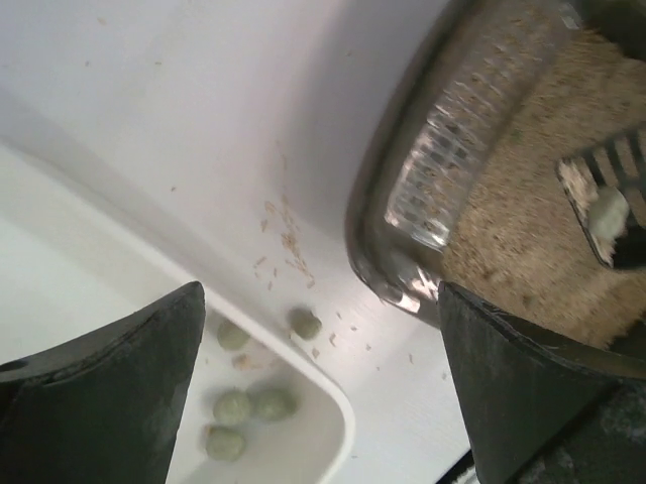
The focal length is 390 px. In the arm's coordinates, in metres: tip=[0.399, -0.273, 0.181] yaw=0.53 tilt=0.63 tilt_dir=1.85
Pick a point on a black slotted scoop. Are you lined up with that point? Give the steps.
Black slotted scoop: pixel (613, 161)
Going straight down, the gripper lands at: (285, 210)
Offset right in the picture ≈ 0.204 m
Offset up in the picture ≈ 0.039 m
Picture right, in the arm's axes = (cos(yaw), sin(yaw)) = (cos(0.53), sin(0.53)) = (0.863, 0.506)
Picture up, in the arm's axes = (-sin(yaw), cos(yaw)) = (-0.506, 0.863)
Move = offset right · picture right + offset up · picture up = 0.204 · (0.863, 0.506) + 0.039 · (-0.506, 0.863) = (0.156, 0.137) m
Target = tip + move = (0.399, -0.273) + (0.156, 0.137) = (0.555, -0.136) m
Distance to move = √(0.156² + 0.137²) = 0.208 m
Lined up (within 0.02 m)? 0.208 ≥ 0.02, so no
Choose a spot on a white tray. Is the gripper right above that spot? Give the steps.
White tray: pixel (77, 271)
Going straight down, the gripper lands at: (285, 210)
Offset right in the picture ≈ -0.157 m
Offset up in the picture ≈ -0.039 m
Picture right, in the arm's axes = (cos(yaw), sin(yaw)) = (cos(0.53), sin(0.53)) = (0.863, 0.506)
Picture up, in the arm's axes = (-sin(yaw), cos(yaw)) = (-0.506, 0.863)
Move = offset right · picture right + offset up · picture up = -0.157 · (0.863, 0.506) + (-0.039) · (-0.506, 0.863) = (-0.116, -0.113) m
Target = tip + move = (0.399, -0.273) + (-0.116, -0.113) = (0.283, -0.386) m
Distance to move = √((-0.116)² + (-0.113)²) = 0.162 m
Lined up (within 0.02 m)? 0.162 ≥ 0.02, so no
